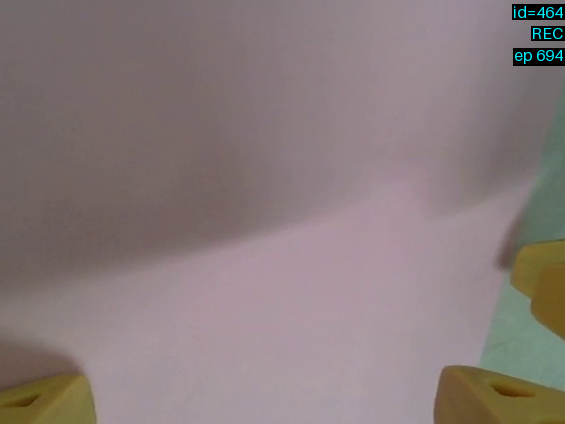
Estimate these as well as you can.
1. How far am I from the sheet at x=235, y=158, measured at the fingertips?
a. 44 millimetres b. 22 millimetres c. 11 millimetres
a
